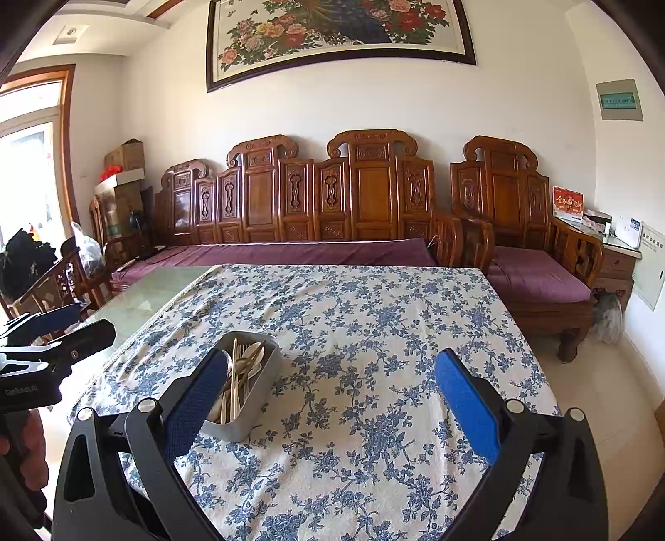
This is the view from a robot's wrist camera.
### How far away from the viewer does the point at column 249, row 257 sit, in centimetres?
Approximately 133.8 centimetres

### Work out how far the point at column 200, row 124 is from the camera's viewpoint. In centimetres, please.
Approximately 146.0 centimetres

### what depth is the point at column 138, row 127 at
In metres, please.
Approximately 1.527 metres

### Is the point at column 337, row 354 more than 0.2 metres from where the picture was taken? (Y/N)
Y

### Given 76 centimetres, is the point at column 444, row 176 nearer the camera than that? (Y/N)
N

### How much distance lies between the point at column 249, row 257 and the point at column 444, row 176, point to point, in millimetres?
Approximately 1213 millimetres

